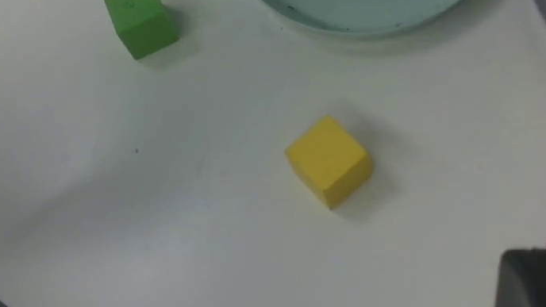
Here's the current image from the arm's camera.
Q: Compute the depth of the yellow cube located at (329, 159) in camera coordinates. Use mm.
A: 410 mm.
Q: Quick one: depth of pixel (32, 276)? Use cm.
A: 45.5 cm.
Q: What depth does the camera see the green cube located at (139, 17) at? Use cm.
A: 47.1 cm.
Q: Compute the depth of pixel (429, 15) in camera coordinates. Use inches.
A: 18.0 in.
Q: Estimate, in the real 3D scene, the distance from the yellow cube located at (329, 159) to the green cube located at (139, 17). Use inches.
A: 6.5 in.
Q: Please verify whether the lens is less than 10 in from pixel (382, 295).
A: No.
